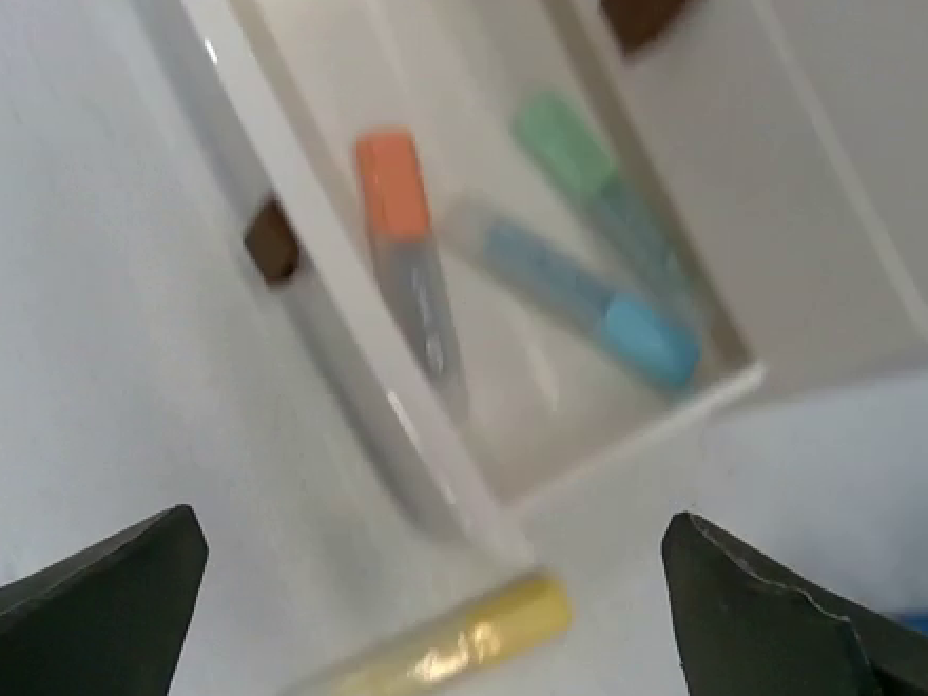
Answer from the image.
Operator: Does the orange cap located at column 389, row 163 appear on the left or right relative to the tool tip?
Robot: left
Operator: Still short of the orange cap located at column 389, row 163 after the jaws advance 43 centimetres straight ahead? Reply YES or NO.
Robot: NO
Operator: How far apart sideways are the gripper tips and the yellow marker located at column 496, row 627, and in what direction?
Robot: right: 1.7 centimetres
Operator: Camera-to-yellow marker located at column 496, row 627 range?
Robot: about 31.9 centimetres
